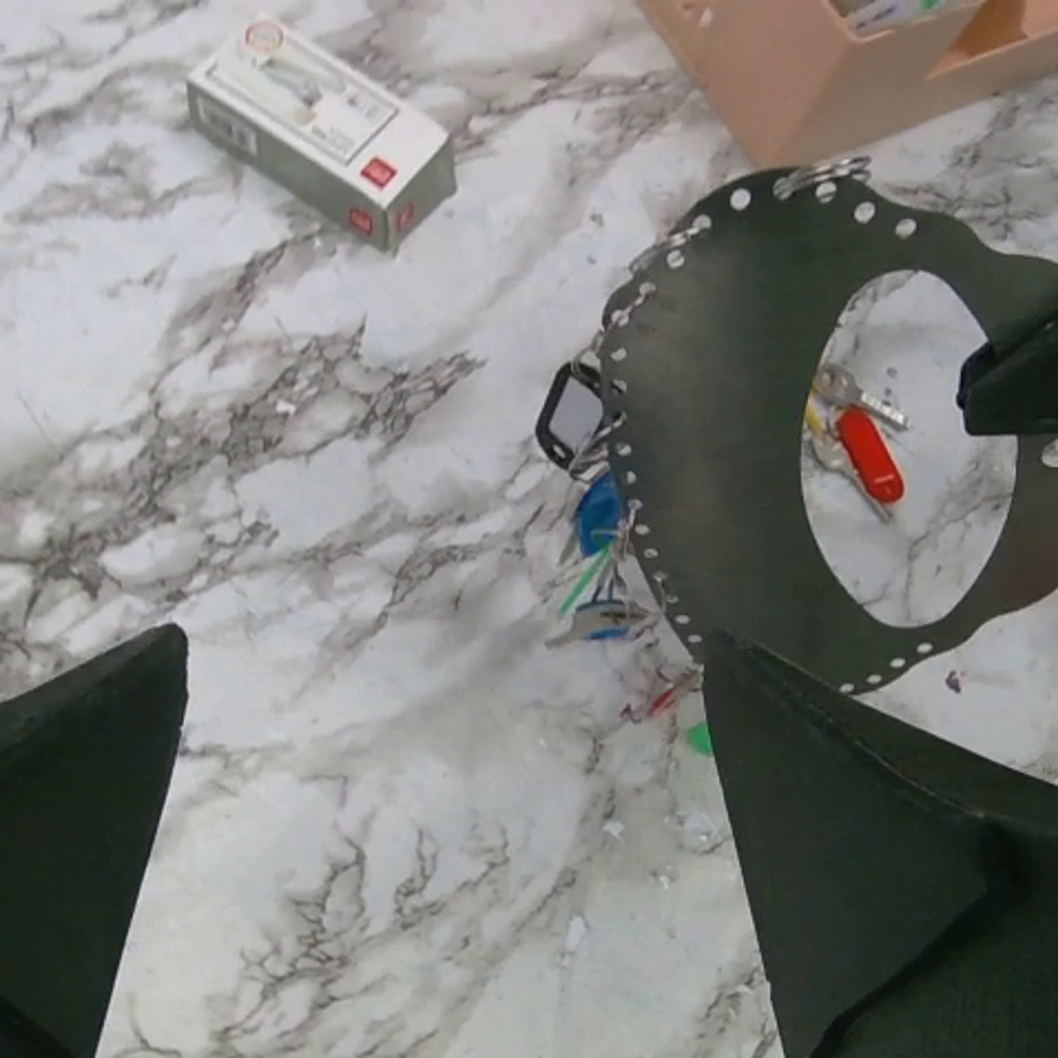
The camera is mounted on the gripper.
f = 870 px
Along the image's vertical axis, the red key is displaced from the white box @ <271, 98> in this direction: down.
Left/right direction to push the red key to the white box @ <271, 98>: left.
